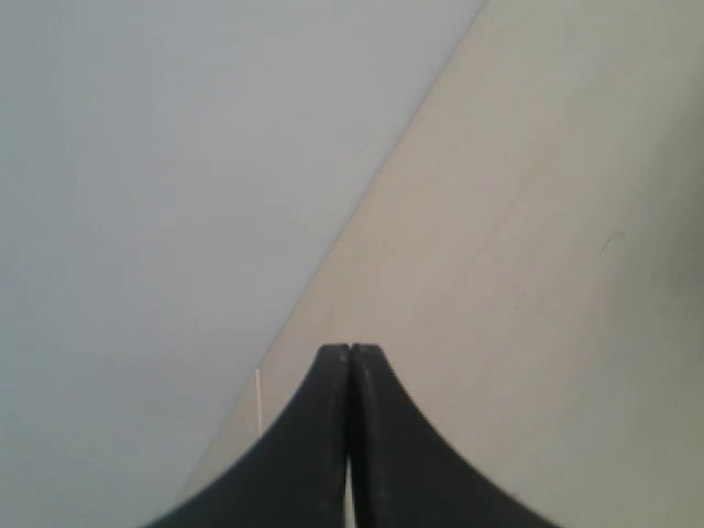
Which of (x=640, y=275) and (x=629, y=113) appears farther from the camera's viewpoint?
(x=629, y=113)

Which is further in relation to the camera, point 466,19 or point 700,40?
point 466,19

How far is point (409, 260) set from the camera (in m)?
0.523

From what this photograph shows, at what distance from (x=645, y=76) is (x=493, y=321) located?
0.189 meters

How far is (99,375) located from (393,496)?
757 mm

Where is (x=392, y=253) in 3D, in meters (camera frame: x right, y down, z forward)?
(0.044, 0.014, 0.561)

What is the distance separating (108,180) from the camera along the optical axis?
2.026 feet

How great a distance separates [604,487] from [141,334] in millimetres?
599

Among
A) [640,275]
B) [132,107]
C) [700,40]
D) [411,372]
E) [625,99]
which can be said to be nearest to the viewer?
[640,275]

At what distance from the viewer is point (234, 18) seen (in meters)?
0.573

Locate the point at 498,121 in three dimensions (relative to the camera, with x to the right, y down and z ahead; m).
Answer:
(0.134, -0.106, 0.489)

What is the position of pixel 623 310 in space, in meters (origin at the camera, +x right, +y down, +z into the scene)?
(0.147, 0.038, 0.294)

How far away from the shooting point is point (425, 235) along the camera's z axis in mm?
516

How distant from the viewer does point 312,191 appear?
67.9 centimetres

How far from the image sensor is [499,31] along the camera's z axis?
56.5 cm

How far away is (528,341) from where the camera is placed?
344mm

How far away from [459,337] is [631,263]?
142 millimetres

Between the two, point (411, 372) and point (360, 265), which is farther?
point (360, 265)

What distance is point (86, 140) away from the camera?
0.593 m

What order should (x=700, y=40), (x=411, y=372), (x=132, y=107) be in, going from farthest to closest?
(x=132, y=107)
(x=411, y=372)
(x=700, y=40)

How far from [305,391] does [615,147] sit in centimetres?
32.4

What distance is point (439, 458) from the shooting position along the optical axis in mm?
75

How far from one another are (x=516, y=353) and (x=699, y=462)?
12.8cm
